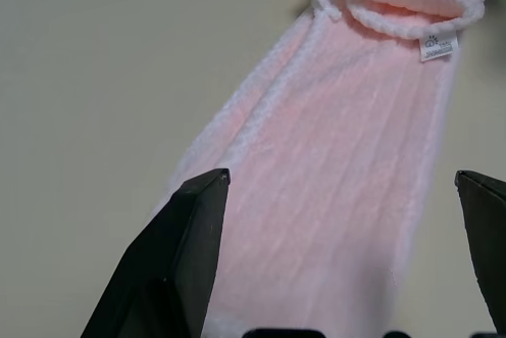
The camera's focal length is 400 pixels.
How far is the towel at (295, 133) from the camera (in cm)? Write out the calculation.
Physical span: about 13.1 cm
Edge pixels: (220, 110), (430, 175)
Apparent span = sqrt((430 - 220)^2 + (175 - 110)^2) = 220 px
Distance from the camera = focal length * physical span / apparent span = 400 * 13.1 / 220 = 23.8 cm
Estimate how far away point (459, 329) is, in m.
0.174
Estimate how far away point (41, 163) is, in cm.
22.3
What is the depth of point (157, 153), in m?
0.230
